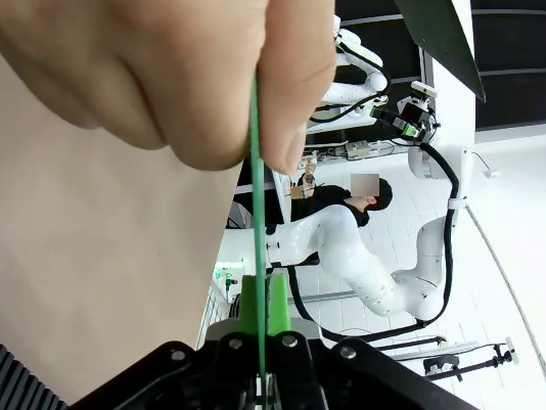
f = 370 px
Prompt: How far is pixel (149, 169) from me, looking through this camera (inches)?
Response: About 16.8 inches

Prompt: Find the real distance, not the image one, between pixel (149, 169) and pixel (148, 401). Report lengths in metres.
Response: About 0.373 metres

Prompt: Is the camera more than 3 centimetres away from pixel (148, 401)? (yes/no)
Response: Yes

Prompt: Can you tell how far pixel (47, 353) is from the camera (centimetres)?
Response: About 21.9 centimetres

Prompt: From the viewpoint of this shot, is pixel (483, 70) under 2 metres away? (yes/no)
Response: No

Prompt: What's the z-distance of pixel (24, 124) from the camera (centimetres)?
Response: About 23.0 centimetres

